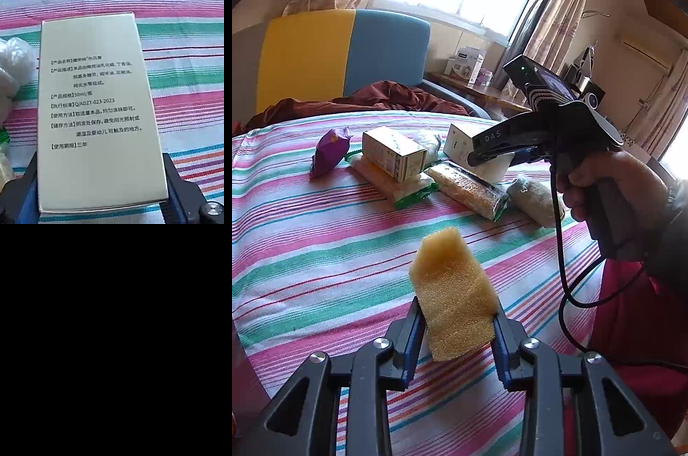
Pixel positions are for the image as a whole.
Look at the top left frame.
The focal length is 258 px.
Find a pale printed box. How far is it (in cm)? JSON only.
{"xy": [98, 116], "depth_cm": 10.5}
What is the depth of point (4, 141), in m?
0.139
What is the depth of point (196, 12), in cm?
20.4
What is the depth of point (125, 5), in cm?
20.4
